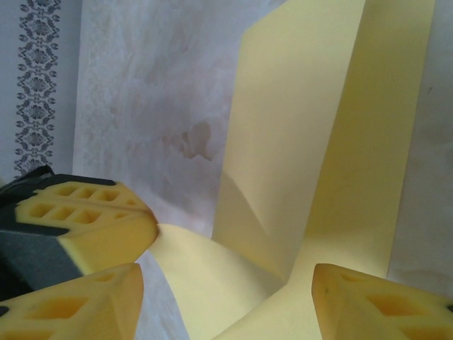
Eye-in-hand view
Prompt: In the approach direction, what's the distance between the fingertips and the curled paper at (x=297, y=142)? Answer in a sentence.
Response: Only counting the approach direction, the curled paper at (x=297, y=142) is forward of the fingertip plane by 0.055 m.

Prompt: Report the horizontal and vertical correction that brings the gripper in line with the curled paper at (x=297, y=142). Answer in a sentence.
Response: Getting the TCP in line with the curled paper at (x=297, y=142) takes 0.033 m to the right and 0.029 m up.

